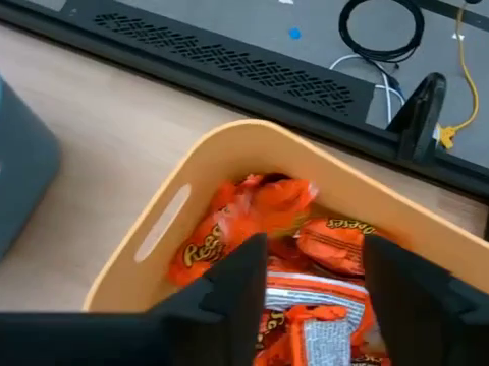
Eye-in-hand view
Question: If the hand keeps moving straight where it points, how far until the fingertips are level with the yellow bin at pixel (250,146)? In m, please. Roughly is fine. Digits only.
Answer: 0.09

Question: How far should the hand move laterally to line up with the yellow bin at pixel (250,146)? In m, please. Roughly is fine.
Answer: 0.03 left

